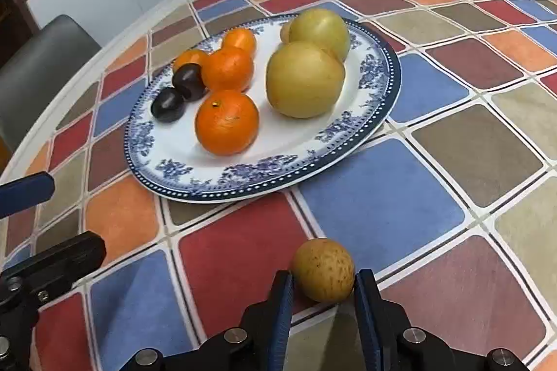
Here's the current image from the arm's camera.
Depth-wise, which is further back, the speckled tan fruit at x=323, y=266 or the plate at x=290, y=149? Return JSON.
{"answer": "plate"}
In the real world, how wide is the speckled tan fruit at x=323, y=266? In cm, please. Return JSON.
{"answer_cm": 2.6}
